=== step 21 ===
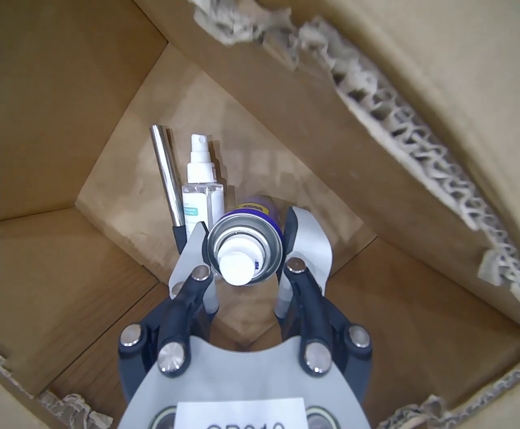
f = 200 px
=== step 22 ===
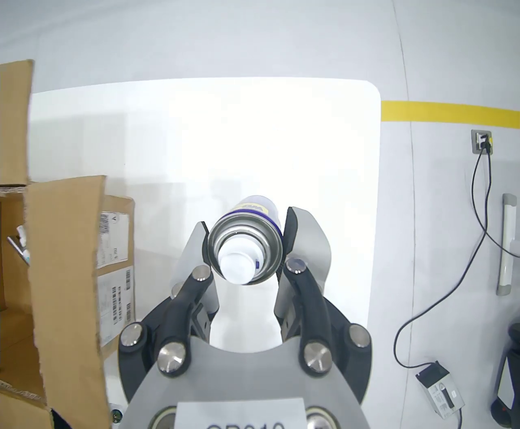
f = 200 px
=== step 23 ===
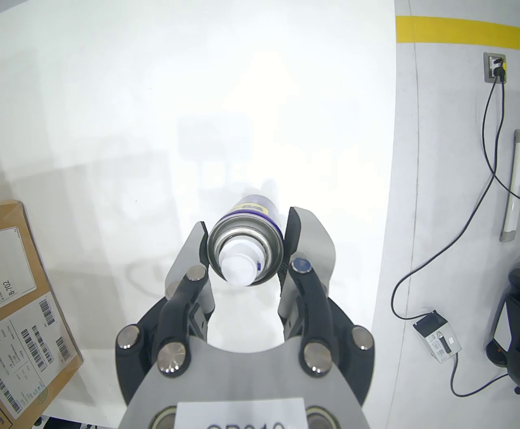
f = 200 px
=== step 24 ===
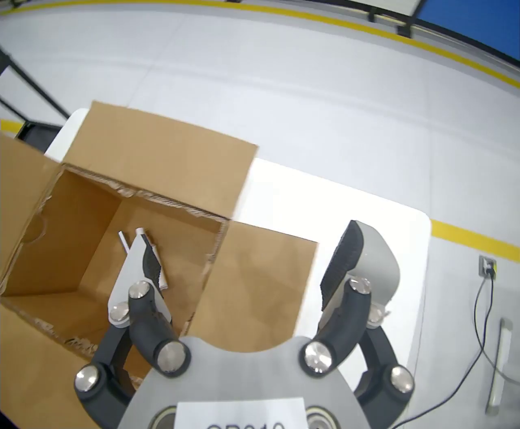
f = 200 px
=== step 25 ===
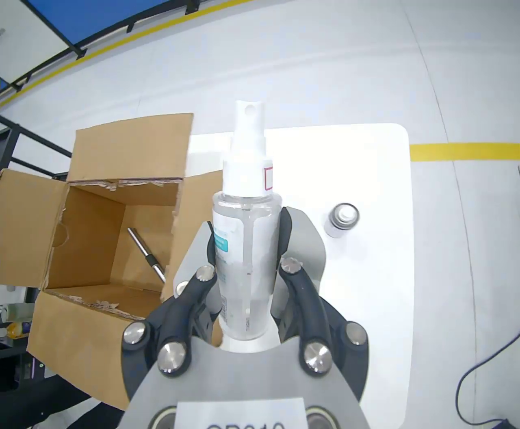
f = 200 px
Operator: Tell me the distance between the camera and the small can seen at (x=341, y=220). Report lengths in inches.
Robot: about 11.9 inches
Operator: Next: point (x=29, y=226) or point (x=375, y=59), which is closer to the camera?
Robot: point (x=29, y=226)
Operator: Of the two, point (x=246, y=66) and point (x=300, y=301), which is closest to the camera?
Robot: point (x=300, y=301)
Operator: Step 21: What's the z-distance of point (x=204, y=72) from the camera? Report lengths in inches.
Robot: about 7.2 inches
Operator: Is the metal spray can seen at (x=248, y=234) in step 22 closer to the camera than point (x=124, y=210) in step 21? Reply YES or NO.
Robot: YES
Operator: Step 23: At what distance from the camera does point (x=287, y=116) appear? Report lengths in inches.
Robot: about 7.2 inches
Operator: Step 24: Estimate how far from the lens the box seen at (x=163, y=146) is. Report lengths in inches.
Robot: about 11.9 inches
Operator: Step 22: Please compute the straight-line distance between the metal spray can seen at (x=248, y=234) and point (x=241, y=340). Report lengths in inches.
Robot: about 11.8 inches
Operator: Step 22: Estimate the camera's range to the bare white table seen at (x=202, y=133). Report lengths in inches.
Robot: about 12.7 inches
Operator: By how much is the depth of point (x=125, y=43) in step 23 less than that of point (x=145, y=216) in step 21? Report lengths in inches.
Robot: 2.5 inches
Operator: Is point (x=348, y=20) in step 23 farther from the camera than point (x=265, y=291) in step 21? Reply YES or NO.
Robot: NO
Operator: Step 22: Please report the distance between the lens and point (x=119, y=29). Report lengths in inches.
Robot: about 38.0 inches
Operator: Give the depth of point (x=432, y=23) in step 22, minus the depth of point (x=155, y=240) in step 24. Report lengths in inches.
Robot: 17.4 inches
